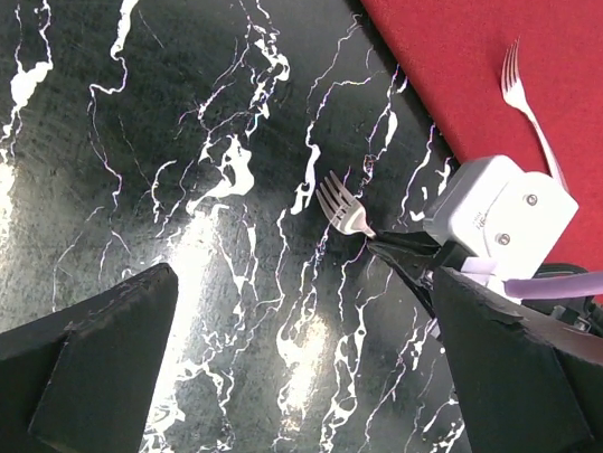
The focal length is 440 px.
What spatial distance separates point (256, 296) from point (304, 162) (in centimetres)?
10.2

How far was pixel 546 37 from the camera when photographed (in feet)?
1.30

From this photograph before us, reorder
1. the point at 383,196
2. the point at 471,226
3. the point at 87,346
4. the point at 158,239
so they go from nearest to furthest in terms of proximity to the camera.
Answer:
the point at 87,346 < the point at 471,226 < the point at 158,239 < the point at 383,196

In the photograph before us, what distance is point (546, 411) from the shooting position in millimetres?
80

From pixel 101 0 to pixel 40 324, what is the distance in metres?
0.22

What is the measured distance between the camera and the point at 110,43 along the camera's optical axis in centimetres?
24.8

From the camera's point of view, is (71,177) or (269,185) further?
(269,185)

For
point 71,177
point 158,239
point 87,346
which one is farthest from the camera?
point 158,239

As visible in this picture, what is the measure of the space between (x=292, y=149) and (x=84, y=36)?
0.14 m

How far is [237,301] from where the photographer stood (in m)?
0.31

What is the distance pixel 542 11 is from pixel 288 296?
0.35 meters

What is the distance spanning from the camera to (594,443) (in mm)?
67

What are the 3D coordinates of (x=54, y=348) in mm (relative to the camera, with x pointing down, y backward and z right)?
(21, -77, -43)

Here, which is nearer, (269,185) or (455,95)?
(269,185)

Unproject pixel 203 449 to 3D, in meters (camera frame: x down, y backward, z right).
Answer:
(0.157, -0.311, -0.070)

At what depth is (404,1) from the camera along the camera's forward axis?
317mm

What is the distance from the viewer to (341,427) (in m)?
0.36

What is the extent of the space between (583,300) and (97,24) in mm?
301

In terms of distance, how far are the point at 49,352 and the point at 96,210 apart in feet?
0.66

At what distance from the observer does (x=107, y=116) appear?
253 millimetres

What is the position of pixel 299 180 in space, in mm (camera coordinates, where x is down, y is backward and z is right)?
(-33, -312, -2)

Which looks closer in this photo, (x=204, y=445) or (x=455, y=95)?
(x=204, y=445)

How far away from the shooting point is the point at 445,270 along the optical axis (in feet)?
0.46
